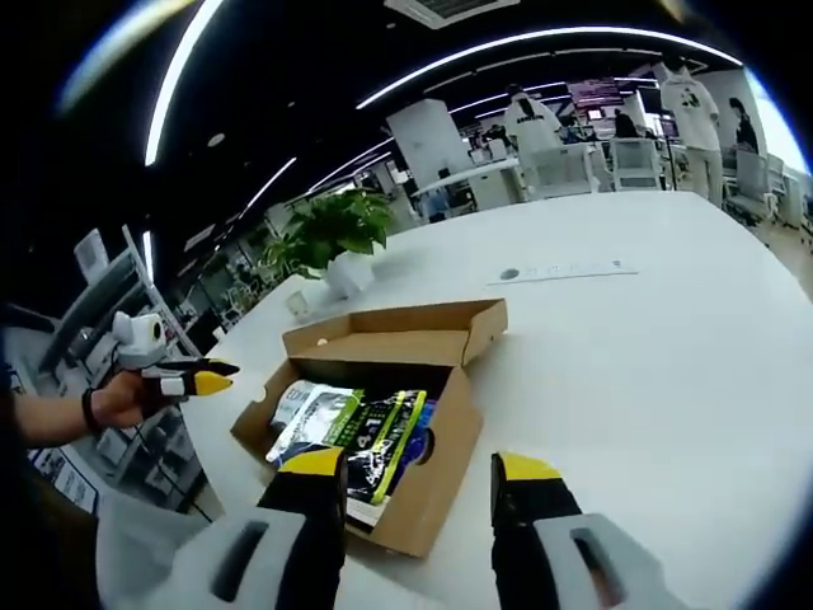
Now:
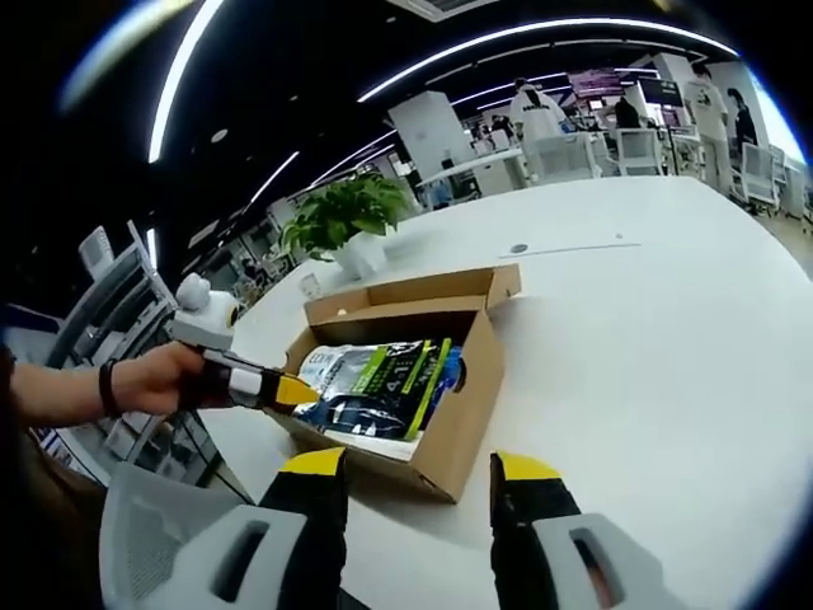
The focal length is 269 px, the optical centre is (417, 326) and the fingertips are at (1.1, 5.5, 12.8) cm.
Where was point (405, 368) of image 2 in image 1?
[377, 421]
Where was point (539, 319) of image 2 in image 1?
[526, 359]
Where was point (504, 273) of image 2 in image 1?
[488, 315]
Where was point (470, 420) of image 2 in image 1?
[438, 484]
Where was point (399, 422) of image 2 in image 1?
[367, 482]
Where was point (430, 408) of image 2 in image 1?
[398, 471]
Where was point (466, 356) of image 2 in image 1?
[435, 424]
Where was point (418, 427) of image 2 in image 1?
[385, 492]
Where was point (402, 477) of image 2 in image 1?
[369, 535]
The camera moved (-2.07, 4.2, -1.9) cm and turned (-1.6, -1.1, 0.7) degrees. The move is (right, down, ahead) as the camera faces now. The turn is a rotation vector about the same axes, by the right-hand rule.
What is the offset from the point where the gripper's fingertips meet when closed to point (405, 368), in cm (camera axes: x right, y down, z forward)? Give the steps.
In image 1: (377, 421)
Lens distortion: too large to triangulate
Depth ≈ 26.1 cm
Right of the camera = (x − centre x) × depth / focal length = (405 − 417) × 26.1 / 269 = -1.2 cm
Down from the camera = (y − centre y) × depth / focal length = (368 − 326) × 26.1 / 269 = 4.1 cm
Offset = (right, down, depth) − fingertips = (-1.2, 4.1, 26.1) − (1.1, 5.5, 12.8) = (-2.3, -1.4, 13.3) cm
If I closed now, would that point be between the fingertips? no
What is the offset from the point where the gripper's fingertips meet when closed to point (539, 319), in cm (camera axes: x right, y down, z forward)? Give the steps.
In image 1: (526, 359)
Lens distortion: too large to triangulate
Depth ≈ 32.6 cm
Right of the camera ≈ 15.9 cm
Down from the camera ≈ -0.9 cm
Offset = (right, down, depth) − fingertips = (15.9, -0.9, 32.6) − (1.1, 5.5, 12.8) = (14.8, -6.4, 19.8) cm
If I closed now, would that point be between the fingertips? no
